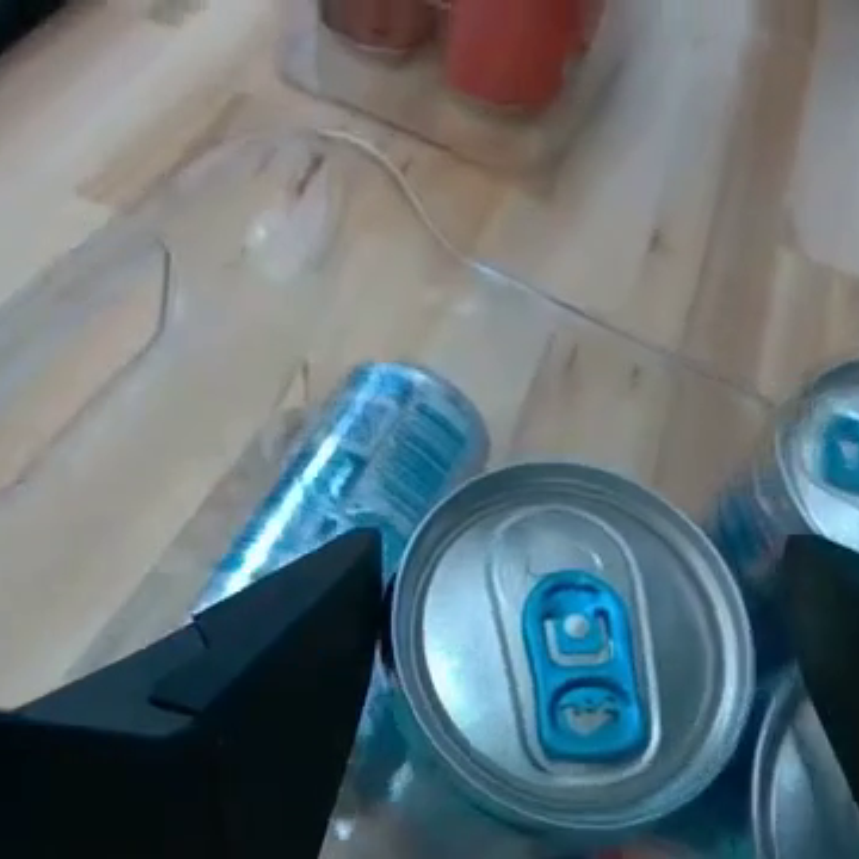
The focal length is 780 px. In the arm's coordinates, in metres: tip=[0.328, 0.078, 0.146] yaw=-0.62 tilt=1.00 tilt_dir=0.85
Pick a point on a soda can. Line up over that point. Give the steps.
Soda can: at (569, 659)
Where the gripper would land: (587, 571)
Gap right in the picture ≈ -0.003 m
Gap up in the picture ≈ -0.013 m
Picture right, in the arm's axes = (cos(yaw), sin(yaw)) = (cos(-0.62), sin(-0.62)) = (0.814, -0.581)
Picture up, in the arm's axes = (-sin(yaw), cos(yaw)) = (0.581, 0.814)
Move = gap right × picture right + gap up × picture up = -0.003 × (0.814, -0.581) + (-0.013) × (0.581, 0.814) = (-0.010, -0.009) m
Target = tip + move = (0.328, 0.078) + (-0.010, -0.009) = (0.318, 0.069) m
Distance to move = √((-0.010)² + (-0.009)²) = 0.013 m
Lined up to begin with (within 0.02 m)? 0.013 < 0.02, so yes
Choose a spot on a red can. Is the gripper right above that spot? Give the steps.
Red can: at (516, 39)
Where the gripper would land: (587, 571)
Gap right in the picture ≈ 0.000 m
Gap up in the picture ≈ 0.285 m
Picture right, in the arm's axes = (cos(yaw), sin(yaw)) = (cos(-0.62), sin(-0.62)) = (0.814, -0.581)
Picture up, in the arm's axes = (-sin(yaw), cos(yaw)) = (0.581, 0.814)
Move = gap right × picture right + gap up × picture up = 0.000 × (0.814, -0.581) + 0.285 × (0.581, 0.814) = (0.166, 0.232) m
Target = tip + move = (0.328, 0.078) + (0.166, 0.232) = (0.494, 0.310) m
Distance to move = √(0.166² + 0.232²) = 0.285 m
Lined up (within 0.02 m)? 0.285 ≥ 0.02, so no
